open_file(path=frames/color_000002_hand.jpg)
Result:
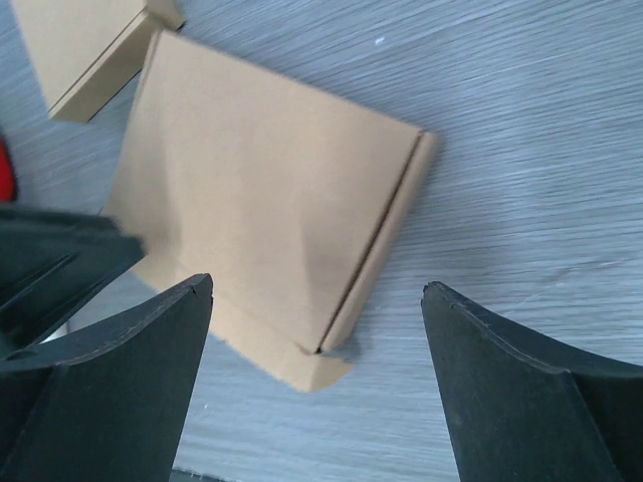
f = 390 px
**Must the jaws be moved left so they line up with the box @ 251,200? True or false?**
true

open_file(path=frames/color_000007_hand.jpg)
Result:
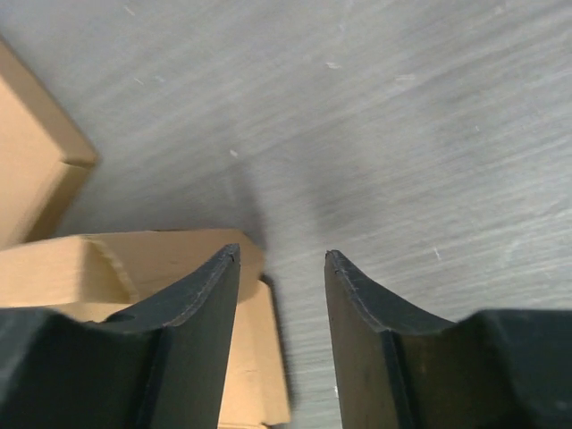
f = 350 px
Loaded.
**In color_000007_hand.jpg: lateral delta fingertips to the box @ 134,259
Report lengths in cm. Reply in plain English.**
6.7 cm left to line up with the box @ 134,259.

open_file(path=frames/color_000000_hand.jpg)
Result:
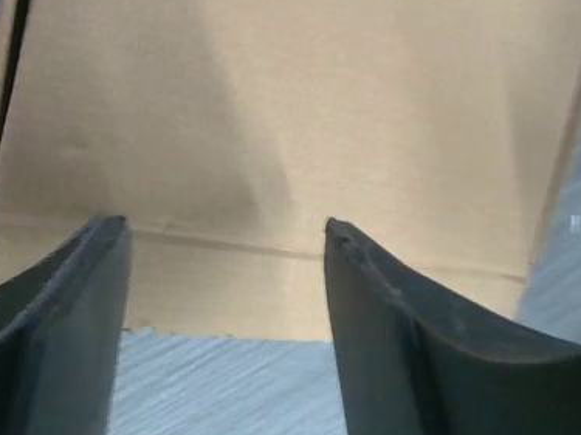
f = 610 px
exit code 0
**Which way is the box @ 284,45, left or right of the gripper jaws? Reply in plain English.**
I'd say right.

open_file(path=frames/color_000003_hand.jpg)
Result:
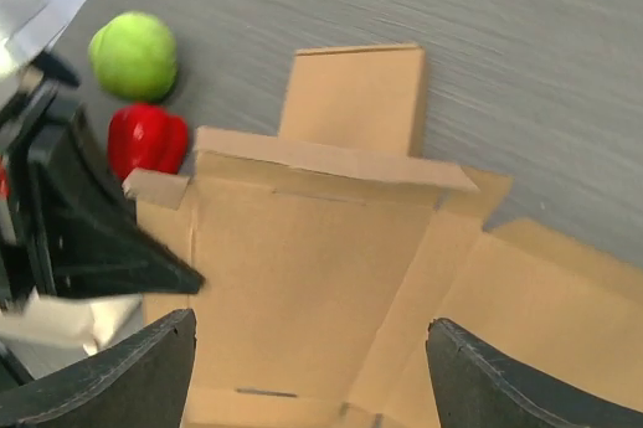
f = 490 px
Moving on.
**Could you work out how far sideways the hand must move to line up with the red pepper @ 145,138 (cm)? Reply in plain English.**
Maybe 17.8 cm left.

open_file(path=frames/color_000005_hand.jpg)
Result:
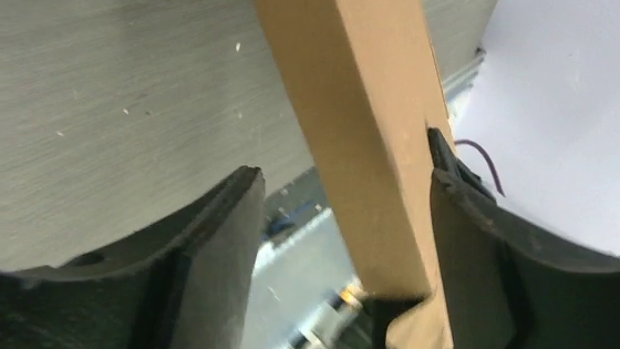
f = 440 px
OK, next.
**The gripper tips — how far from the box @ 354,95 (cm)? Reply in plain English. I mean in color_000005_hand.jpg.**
It measures 2.8 cm.

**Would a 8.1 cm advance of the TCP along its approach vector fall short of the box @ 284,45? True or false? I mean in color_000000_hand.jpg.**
false

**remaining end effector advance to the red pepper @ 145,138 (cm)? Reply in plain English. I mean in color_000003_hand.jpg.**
Something like 33.9 cm.

